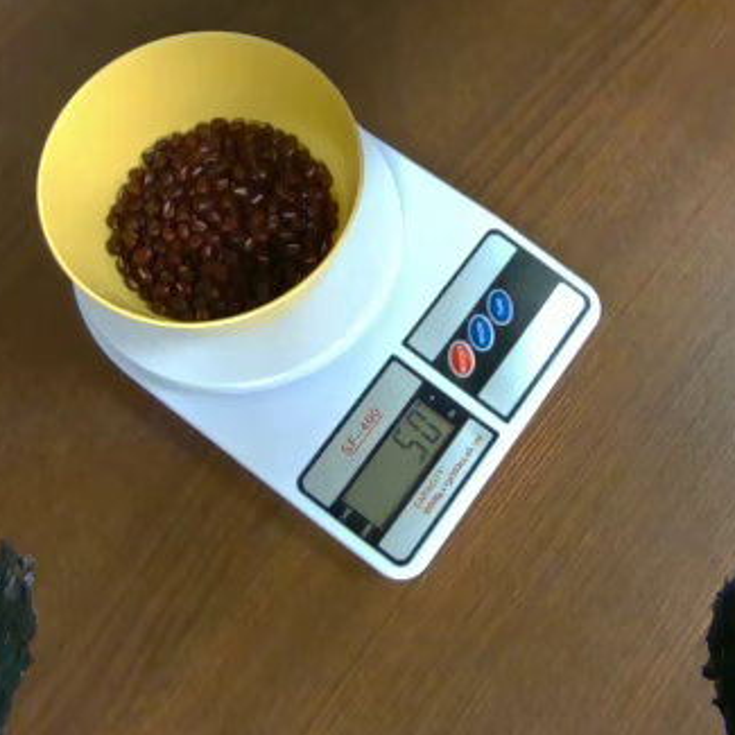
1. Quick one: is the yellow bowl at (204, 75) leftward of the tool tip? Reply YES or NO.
YES
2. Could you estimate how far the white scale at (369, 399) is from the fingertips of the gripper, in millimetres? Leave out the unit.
212
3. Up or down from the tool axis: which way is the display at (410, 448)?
down
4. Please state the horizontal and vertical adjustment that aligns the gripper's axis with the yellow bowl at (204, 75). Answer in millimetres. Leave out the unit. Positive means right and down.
[-73, -40]
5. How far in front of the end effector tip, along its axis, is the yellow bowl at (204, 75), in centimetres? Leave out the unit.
24.6
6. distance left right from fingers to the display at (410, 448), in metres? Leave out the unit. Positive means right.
0.011
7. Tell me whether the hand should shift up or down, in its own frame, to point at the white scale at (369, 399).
down
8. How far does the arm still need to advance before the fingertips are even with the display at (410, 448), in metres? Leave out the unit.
0.185
